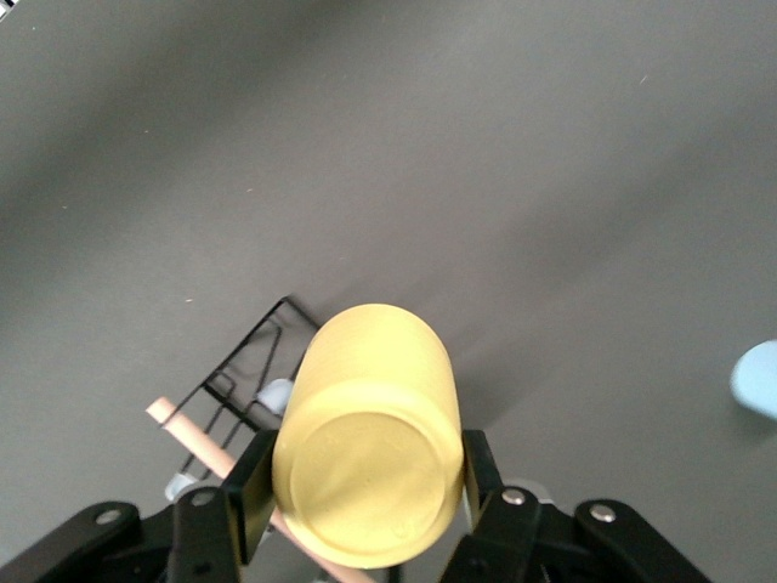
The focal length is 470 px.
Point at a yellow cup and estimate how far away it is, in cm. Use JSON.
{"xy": [368, 458], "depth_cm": 13.2}
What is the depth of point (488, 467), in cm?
13.1
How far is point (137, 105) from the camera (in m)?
0.440
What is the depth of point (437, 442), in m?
0.131
